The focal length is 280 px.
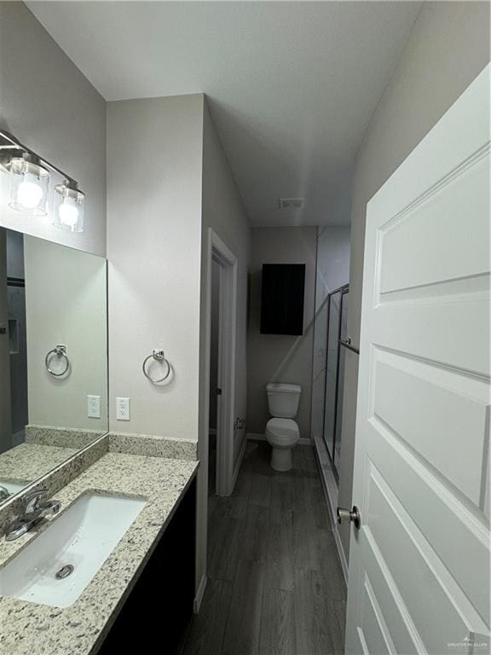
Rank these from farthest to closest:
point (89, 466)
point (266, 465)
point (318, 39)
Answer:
point (266, 465) > point (89, 466) > point (318, 39)

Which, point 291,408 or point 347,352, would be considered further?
point 291,408

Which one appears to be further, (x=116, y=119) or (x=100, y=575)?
(x=116, y=119)

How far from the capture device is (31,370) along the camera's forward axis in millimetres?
1111

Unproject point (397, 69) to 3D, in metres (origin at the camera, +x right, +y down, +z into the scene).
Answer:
(0.64, -1.08, 1.16)

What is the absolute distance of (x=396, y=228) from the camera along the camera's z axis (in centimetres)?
80

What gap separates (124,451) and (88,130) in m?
1.58

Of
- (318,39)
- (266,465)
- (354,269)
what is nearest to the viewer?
(318,39)

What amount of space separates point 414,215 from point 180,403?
48.4 inches

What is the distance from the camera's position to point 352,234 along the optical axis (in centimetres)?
186

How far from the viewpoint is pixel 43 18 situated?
100 cm

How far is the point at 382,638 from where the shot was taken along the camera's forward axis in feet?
2.49

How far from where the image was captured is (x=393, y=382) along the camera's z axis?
0.79 metres

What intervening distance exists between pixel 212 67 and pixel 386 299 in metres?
1.22

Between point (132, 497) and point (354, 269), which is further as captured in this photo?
point (354, 269)

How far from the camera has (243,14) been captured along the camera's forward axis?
0.96 metres

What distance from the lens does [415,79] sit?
1.00 meters

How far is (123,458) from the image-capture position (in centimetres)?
141

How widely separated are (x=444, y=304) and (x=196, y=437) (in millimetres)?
1217

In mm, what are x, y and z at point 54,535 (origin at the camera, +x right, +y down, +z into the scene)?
(-673, 733, 976)

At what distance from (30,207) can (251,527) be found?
92.6 inches

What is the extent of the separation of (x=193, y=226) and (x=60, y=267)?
0.62m

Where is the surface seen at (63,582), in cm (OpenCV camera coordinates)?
(-60, 83, 91)
